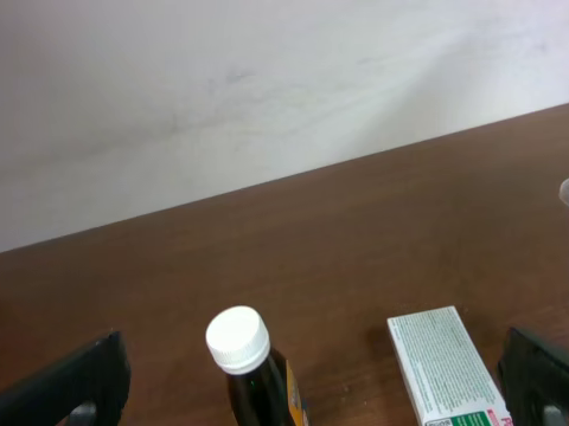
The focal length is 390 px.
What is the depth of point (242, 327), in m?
0.17
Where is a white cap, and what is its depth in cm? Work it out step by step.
Pixel: (236, 331)
Edges: (224, 312), (253, 370)
Apparent size = √((253 - 224)² + (370 - 312)²) = 65 px
Actual size ≈ 3.0 cm
Distance = focal length · actual size / apparent size = 390 · 3.0 / 65 = 18.0 cm
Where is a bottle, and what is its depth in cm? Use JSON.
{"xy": [262, 388], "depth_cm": 18.4}
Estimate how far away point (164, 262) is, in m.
0.50
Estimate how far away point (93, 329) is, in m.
0.41
